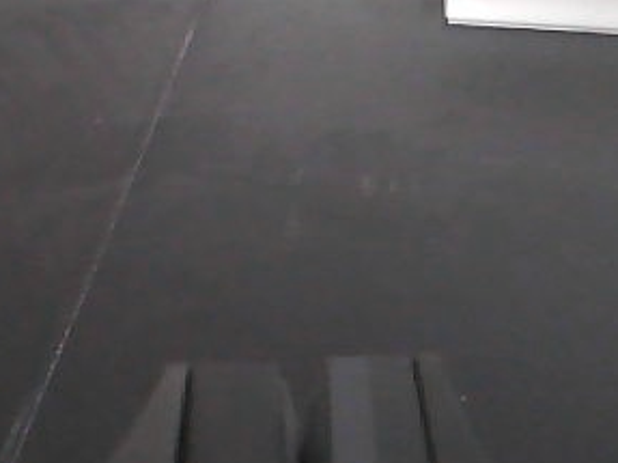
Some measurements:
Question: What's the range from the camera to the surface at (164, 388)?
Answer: The depth is 0.108 m.

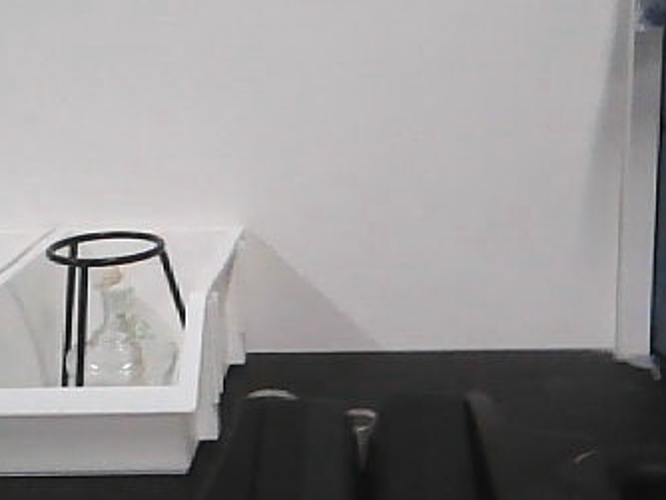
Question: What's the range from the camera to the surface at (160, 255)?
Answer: The depth is 0.717 m.

